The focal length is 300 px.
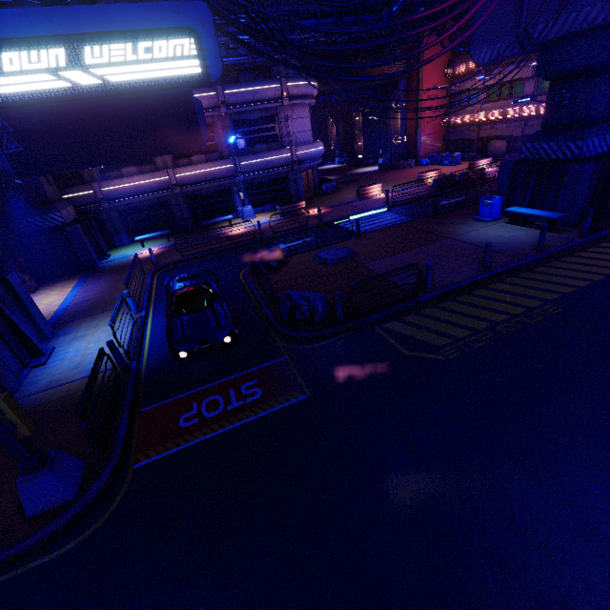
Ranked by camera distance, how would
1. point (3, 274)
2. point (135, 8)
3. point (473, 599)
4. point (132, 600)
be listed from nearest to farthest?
point (135, 8), point (473, 599), point (132, 600), point (3, 274)

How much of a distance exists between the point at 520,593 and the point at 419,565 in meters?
1.27

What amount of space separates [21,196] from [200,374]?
17998 mm

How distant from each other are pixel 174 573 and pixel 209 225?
80.2 ft

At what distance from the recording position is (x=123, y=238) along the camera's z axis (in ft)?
78.0

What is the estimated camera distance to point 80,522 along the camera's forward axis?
580 centimetres

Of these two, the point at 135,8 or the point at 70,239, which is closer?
the point at 135,8

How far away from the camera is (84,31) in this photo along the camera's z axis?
369 centimetres

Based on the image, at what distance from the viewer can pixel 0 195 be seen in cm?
1883

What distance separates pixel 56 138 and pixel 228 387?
252 inches

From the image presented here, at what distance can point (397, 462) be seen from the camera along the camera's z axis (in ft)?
19.4

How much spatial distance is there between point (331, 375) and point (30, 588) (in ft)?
22.1

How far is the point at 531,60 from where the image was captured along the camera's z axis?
88.4 ft

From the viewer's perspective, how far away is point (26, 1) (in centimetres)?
1170

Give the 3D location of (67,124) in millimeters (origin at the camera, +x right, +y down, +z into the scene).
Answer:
(-3088, -2346, 3961)

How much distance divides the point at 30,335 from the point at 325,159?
59129mm

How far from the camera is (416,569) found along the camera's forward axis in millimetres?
4477

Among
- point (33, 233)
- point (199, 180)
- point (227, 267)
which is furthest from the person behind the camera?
point (199, 180)

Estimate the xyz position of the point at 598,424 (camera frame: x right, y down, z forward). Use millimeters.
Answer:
(5739, 2342, 5973)

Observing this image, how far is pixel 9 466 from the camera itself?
6.96 meters

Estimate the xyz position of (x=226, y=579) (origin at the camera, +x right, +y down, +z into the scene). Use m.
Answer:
(-1.21, 4.24, 4.70)

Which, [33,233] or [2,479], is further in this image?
[33,233]
